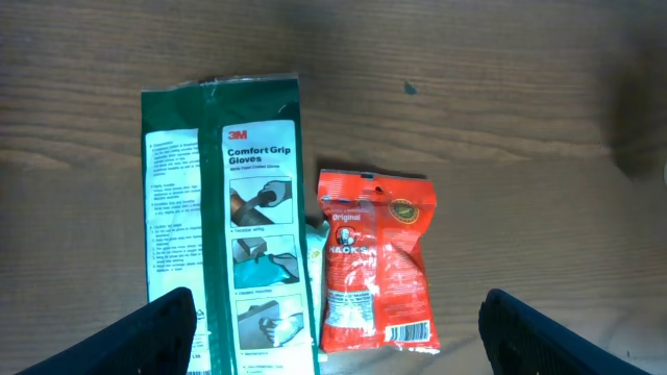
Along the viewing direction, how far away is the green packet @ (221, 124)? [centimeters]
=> 28.2
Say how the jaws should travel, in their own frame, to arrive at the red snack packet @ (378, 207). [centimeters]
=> 3.8 to the right, 7.6 down and 19.2 forward
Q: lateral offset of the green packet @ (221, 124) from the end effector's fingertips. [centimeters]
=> 9.6 to the left
